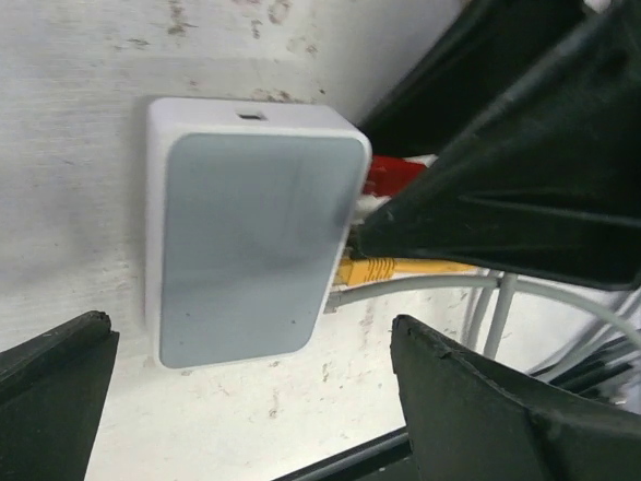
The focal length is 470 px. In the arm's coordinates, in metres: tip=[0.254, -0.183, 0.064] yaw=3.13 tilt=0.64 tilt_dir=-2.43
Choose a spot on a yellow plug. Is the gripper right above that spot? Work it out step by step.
Yellow plug: pixel (366, 270)
Spot straight below the gripper: (218, 287)
Error right in the picture: about 0.065 m
Error up in the picture: about -0.008 m (measured in the arm's xy plane; from this camera angle, the point appears above the landing spot)
Picture right, in the arm's axes = (cos(yaw), sin(yaw)) = (cos(3.13), sin(3.13)) = (-1.000, 0.012)
Picture up, in the arm's axes = (-sin(yaw), cos(yaw)) = (-0.012, -1.000)
Move = error right * picture right + error up * picture up = 0.065 * (-1.000, 0.012) + (-0.008) * (-0.012, -1.000) = (-0.065, 0.009) m
New position = tip + move = (0.254, -0.183) + (-0.065, 0.009) = (0.189, -0.174) m
Distance to move = sqrt((-0.065)^2 + 0.009^2) = 0.066 m
Lined up (within 0.02 m)? 0.066 >= 0.02, so no
